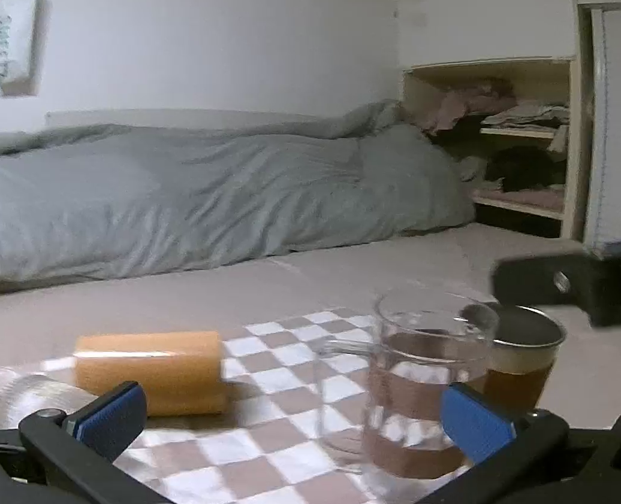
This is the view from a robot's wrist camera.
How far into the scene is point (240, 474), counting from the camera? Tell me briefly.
Looks like 28.6 cm.

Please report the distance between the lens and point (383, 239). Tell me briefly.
The camera is 134.7 cm from point (383, 239).

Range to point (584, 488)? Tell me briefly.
Around 5.8 cm.

